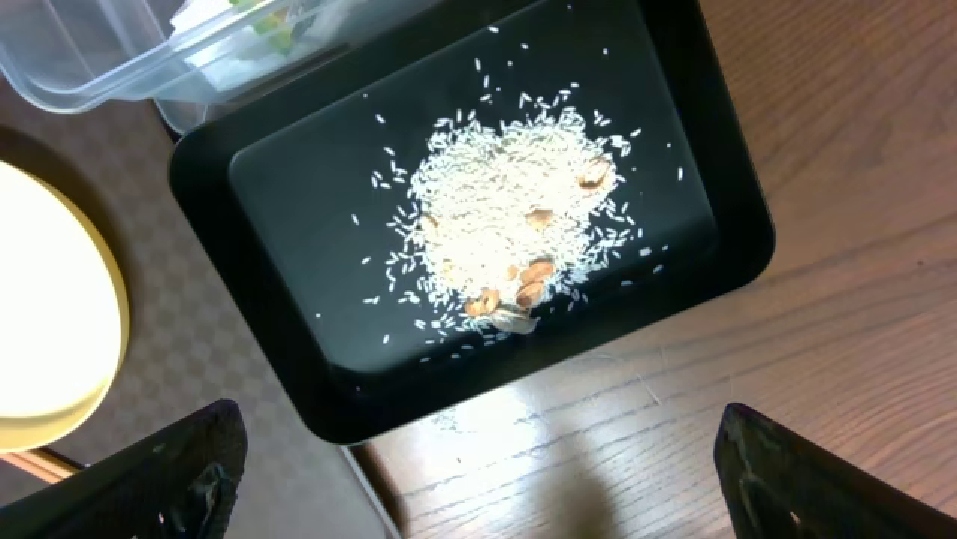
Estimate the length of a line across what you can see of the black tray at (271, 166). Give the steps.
True size ≈ 27.2 cm
Edge pixels: (231, 293), (725, 89)
Size in the image = √((725 − 231)² + (293 − 89)²) = 534 px
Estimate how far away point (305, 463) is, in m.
0.320
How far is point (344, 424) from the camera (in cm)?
28.6
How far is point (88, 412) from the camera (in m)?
0.304
